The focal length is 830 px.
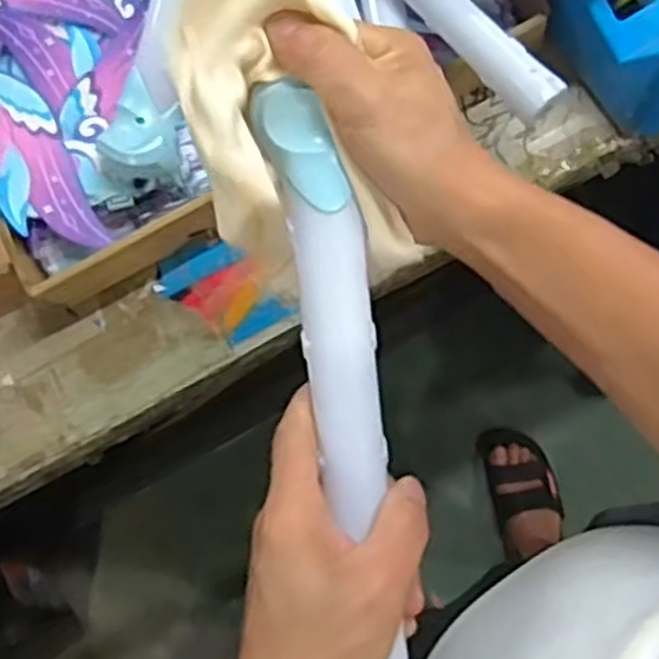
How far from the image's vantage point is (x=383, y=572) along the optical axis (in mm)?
334

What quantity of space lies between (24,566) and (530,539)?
2.342 feet

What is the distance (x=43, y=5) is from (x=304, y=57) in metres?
0.330

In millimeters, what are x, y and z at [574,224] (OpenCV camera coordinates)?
(101, -43, 331)

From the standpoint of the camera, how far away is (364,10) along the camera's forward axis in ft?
1.734

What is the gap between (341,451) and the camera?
364 millimetres

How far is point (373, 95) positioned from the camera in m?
0.329

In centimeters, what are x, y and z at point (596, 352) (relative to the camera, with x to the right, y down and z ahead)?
(11.1, 0.9, 33.5)

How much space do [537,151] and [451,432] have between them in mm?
755

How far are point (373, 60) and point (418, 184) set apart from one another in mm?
55

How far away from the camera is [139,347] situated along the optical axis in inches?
23.91

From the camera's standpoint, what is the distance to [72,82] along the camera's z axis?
0.583m

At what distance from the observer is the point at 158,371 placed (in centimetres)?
60.5

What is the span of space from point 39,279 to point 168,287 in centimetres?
8.4

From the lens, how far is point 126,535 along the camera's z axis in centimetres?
134.1

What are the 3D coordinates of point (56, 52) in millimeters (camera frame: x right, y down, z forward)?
(-184, -191, 583)

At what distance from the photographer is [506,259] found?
341mm

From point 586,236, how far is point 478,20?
0.212 meters
